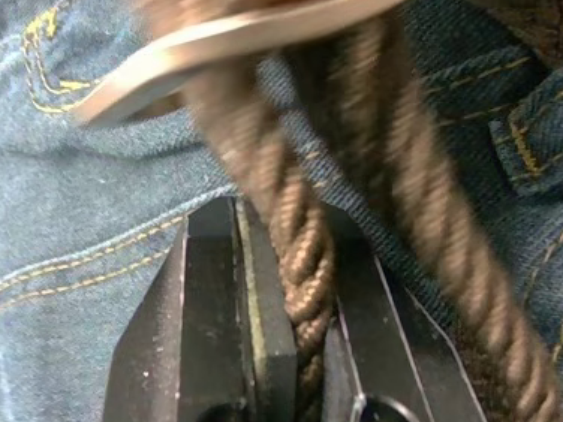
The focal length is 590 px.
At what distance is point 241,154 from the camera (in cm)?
6.5

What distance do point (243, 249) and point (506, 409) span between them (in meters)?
0.039

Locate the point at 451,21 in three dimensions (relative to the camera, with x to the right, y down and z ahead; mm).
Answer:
(31, -34, 106)

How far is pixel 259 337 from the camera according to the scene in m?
0.063

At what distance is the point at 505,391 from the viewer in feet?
0.245

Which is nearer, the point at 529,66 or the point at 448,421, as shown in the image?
the point at 448,421

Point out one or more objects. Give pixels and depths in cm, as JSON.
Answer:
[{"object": "buckle", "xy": [279, 27], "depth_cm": 5.9}, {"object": "braided belt", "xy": [461, 262], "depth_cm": 7.2}]

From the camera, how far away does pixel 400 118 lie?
0.070m

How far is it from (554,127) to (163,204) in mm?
77

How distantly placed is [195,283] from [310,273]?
0.013 metres

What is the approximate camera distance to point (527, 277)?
0.099 m

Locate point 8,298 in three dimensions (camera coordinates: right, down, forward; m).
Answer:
(-0.075, 0.024, 0.157)

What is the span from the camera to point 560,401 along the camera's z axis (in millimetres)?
78

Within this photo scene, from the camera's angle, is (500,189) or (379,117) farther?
(500,189)

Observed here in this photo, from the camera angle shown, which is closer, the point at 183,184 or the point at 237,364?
the point at 237,364

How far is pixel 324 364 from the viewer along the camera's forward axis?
66 millimetres

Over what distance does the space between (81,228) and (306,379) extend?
94 mm

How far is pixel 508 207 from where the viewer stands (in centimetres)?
10.3
